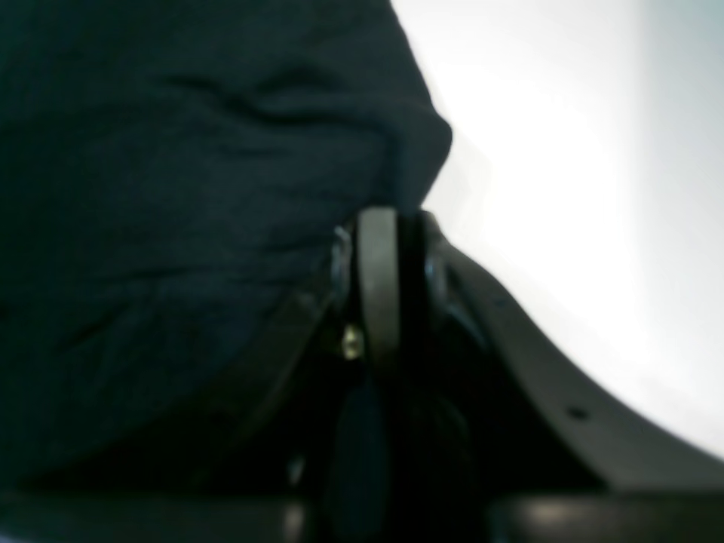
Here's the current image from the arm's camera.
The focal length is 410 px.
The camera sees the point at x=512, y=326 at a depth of 72 millimeters.
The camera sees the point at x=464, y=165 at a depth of 117 millimeters.
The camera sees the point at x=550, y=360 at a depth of 64 millimeters.
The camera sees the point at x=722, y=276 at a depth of 104 millimeters.
